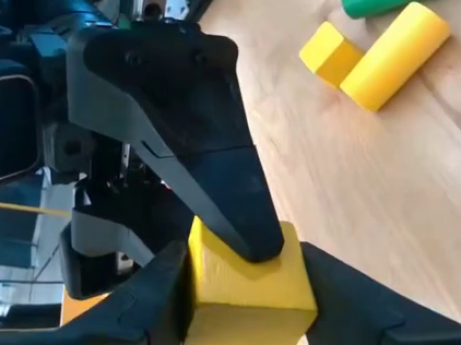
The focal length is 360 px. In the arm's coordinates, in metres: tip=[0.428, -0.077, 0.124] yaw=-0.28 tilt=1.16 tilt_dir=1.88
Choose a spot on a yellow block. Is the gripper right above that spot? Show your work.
Yellow block: at (253, 310)
Going straight down, the gripper lands at: (437, 310)
Gap right in the picture ≈ 0.015 m (measured parallel to the ground, though from here the point appears left of the landing spot)
Gap up in the picture ≈ -0.021 m
Picture right, in the arm's axes = (cos(yaw), sin(yaw)) = (cos(-0.28), sin(-0.28)) = (0.961, -0.276)
Picture up, in the arm's axes = (-sin(yaw), cos(yaw)) = (0.276, 0.961)
Move = gap right × picture right + gap up × picture up = 0.015 × (0.961, -0.276) + (-0.021) × (0.276, 0.961) = (0.009, -0.024) m
Goal = tip + move = (0.428, -0.077) + (0.009, -0.024) = (0.437, -0.101) m
Length of the move = √(0.009² + (-0.024)²) = 0.026 m
Lined up (within 0.02 m)? 0.026 ≥ 0.02, so no
